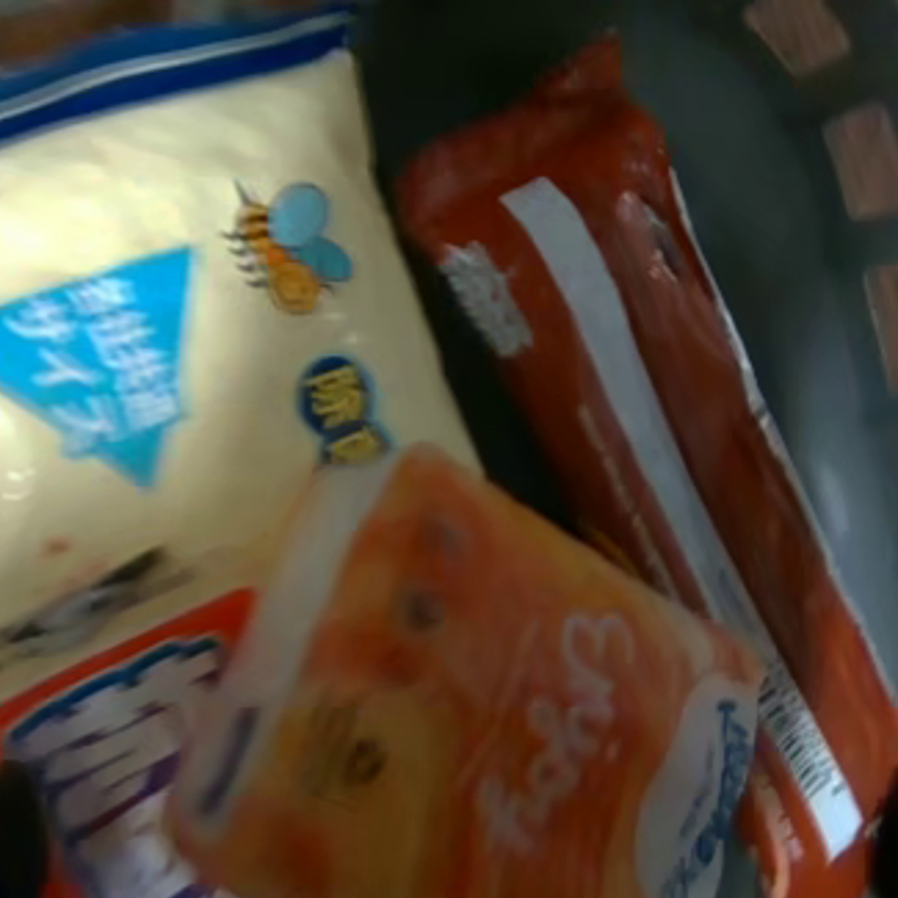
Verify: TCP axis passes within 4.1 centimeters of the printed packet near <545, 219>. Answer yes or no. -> No
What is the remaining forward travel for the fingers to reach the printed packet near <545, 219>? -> Approx. 3.1 inches
